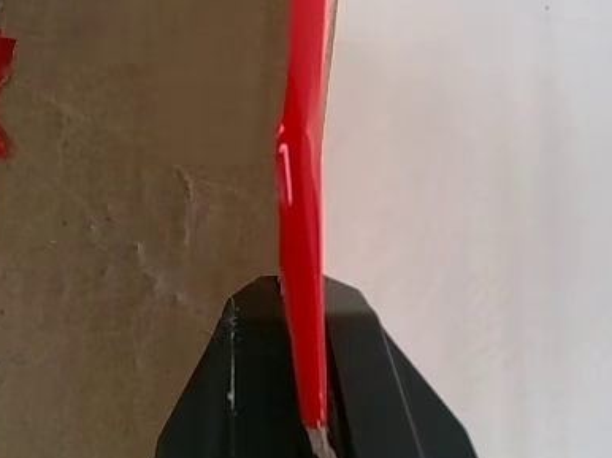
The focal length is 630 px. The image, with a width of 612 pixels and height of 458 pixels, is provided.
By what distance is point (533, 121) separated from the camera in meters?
0.221

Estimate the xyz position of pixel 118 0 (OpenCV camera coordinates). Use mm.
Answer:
(-35, -43, 114)

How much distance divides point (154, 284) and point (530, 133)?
0.159 meters

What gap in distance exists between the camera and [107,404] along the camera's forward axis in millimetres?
107

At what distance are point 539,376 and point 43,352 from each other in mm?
163

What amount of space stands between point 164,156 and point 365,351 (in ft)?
0.182

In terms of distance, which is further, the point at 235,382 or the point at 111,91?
the point at 111,91

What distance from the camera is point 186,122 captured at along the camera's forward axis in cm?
10.6

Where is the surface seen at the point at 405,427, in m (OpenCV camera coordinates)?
(0.010, 0.020, 0.063)

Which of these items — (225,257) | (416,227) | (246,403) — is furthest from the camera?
(416,227)

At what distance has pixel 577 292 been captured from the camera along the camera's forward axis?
217mm

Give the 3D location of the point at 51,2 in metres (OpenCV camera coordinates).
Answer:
(-0.050, -0.045, 0.119)

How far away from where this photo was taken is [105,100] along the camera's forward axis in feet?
0.368

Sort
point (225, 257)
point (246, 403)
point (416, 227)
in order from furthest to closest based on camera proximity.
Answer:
point (416, 227) → point (225, 257) → point (246, 403)

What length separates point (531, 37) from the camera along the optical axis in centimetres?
22.3

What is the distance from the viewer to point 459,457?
2.49 inches

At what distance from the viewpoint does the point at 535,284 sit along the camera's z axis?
21.5 centimetres

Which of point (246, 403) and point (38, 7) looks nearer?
point (246, 403)

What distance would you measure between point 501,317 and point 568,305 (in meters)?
0.023

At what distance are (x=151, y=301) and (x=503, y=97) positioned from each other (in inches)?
6.21

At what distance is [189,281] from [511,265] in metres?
0.142

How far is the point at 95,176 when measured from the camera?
0.111 meters

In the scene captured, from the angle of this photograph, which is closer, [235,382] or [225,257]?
[235,382]
